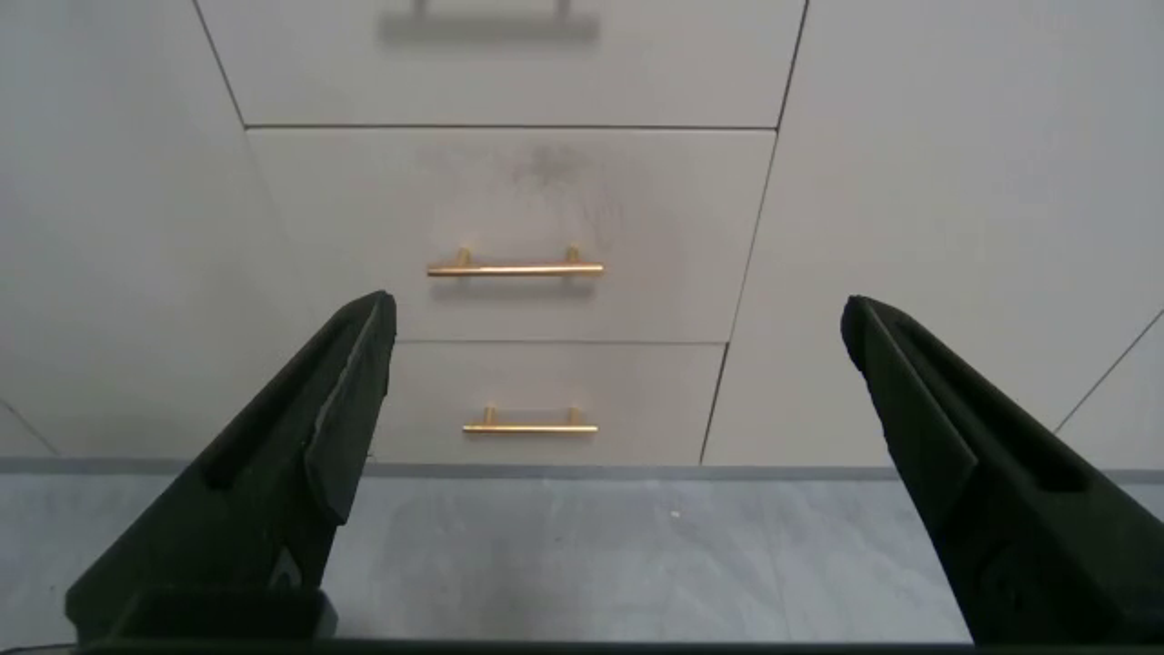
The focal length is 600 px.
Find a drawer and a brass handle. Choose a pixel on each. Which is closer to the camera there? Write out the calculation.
Drawer: at (357, 62), depth ≈ 39.9 cm
Brass handle: at (462, 270), depth ≈ 49.2 cm
Compare the depths: 39.9 < 49.2
Closer to the camera: drawer
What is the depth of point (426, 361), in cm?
62.1
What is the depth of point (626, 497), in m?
0.803
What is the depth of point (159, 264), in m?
0.529
